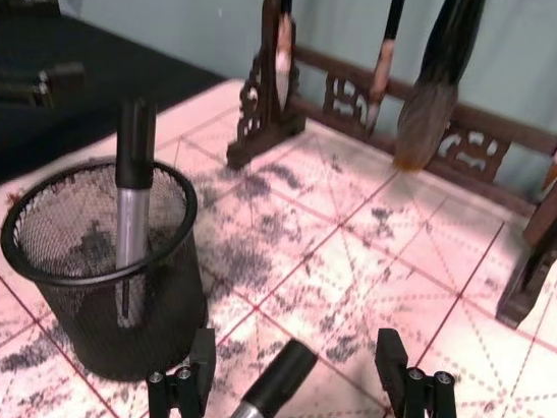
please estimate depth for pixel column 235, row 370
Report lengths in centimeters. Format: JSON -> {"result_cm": 23.4}
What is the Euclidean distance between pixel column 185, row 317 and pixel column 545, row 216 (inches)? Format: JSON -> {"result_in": 8.9}
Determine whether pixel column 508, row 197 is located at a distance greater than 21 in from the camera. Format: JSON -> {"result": false}
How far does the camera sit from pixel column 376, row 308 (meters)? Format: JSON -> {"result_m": 0.265}
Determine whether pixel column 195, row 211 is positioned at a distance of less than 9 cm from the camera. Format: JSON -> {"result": false}
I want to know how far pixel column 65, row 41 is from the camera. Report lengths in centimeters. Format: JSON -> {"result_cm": 56.1}
